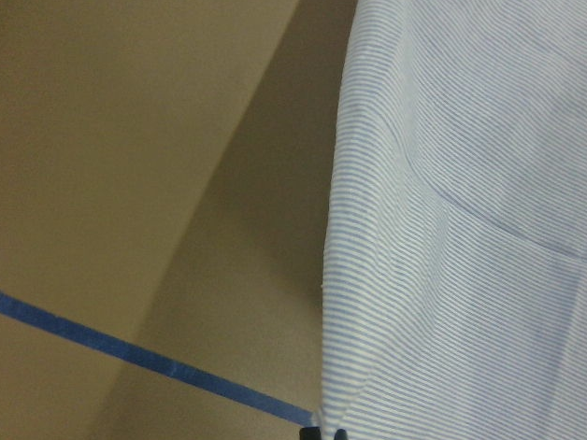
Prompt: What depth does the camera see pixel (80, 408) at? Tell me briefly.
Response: Close to 227 millimeters.

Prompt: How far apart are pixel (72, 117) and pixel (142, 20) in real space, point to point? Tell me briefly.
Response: 59 millimeters

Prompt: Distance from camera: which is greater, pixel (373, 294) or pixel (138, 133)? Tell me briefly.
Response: Probably pixel (138, 133).

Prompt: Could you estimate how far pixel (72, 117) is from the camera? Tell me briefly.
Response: Around 212 millimeters.

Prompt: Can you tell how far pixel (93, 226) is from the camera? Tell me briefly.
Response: It's about 219 millimeters away.

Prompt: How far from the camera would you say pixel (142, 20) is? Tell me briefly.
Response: 215 millimeters.

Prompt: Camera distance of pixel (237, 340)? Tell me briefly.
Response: Pixel (237, 340) sits about 244 millimeters away.

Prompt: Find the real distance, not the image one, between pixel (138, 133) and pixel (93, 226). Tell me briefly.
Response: Roughly 52 millimeters in a straight line.

